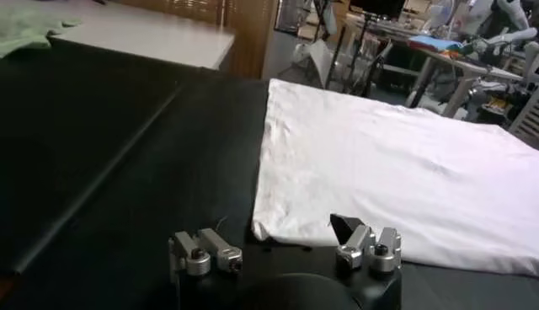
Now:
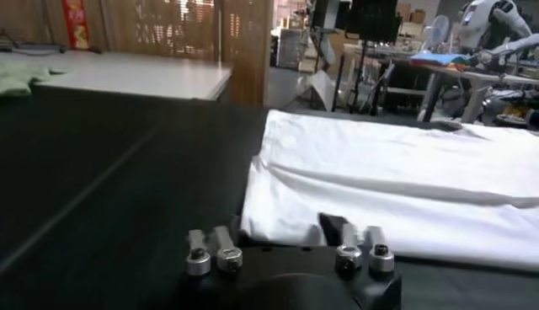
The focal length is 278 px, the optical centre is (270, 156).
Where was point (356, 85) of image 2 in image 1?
[353, 60]
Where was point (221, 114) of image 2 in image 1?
[227, 86]
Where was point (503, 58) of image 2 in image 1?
[498, 48]
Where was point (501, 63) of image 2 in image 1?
[495, 53]
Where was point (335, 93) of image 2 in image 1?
[332, 64]
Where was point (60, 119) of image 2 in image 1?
[84, 77]
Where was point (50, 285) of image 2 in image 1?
[116, 211]
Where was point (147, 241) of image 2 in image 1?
[178, 188]
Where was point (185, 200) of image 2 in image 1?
[203, 160]
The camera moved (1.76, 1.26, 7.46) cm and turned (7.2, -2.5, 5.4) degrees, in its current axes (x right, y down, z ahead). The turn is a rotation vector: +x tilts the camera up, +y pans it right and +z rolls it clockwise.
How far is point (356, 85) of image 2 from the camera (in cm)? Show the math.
Match in image 1: (353, 60)
Lens distortion: small
With the camera's turn undone = (353, 60) rotated by (-7.2, 2.5, -5.4) degrees = (355, 89)
Disparity in y = 89 - 85 = 4 px, too small to triangulate
Estimated depth ≈ 228.3 cm
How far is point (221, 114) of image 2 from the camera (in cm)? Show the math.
Match in image 1: (227, 86)
Lens distortion: small
With the camera's turn undone = (227, 86) rotated by (-7.2, 2.5, -5.4) degrees = (236, 126)
Disparity in x = 236 - 221 = 15 px
Pixels from centre = 236 - 270 = -34 px
Depth = (focal length × move right - pixels from centre × move ahead) / disparity = (278 × 1.76 - (-34) × 7.46) / 15 = (489.28 - (-253.64)) / 15 = 742.92 / 15 = 49.5 cm
